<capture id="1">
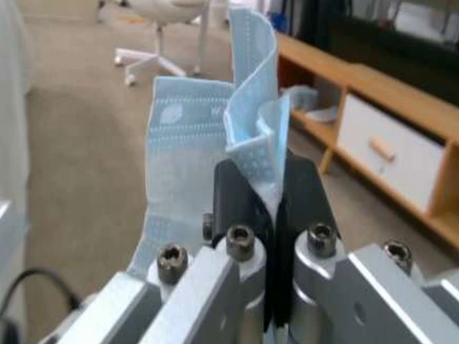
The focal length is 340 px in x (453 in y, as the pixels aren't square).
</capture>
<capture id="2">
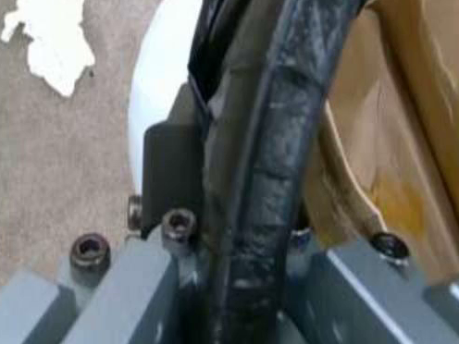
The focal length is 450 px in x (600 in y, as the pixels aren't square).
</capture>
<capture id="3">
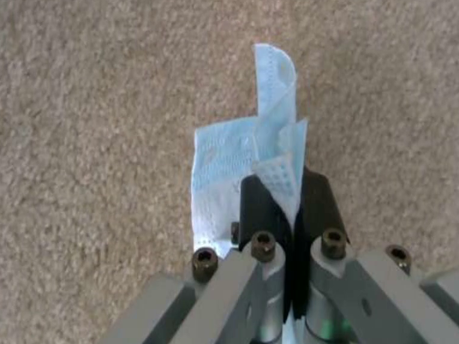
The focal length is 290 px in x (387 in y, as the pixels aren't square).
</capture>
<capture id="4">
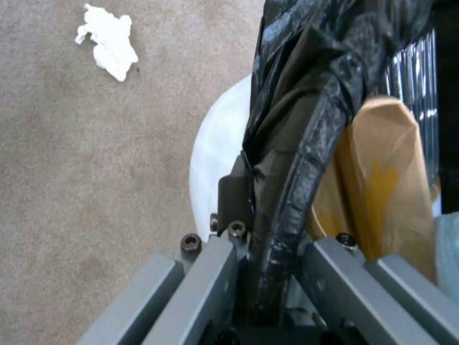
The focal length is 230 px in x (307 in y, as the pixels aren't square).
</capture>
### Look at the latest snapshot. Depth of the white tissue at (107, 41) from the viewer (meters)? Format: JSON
{"result_m": 0.43}

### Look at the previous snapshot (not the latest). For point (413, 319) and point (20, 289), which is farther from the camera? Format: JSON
{"result": "point (20, 289)"}

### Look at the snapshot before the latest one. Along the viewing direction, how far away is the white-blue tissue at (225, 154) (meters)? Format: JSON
{"result_m": 0.13}

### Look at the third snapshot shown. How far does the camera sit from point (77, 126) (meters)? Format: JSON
{"result_m": 0.14}

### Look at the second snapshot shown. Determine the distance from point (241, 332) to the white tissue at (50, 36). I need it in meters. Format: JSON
{"result_m": 0.48}

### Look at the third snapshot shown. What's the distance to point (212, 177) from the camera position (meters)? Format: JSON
{"result_m": 0.13}

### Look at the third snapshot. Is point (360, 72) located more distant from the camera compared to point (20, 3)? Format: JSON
{"result": false}

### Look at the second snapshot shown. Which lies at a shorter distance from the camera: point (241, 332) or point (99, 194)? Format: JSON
{"result": "point (241, 332)"}

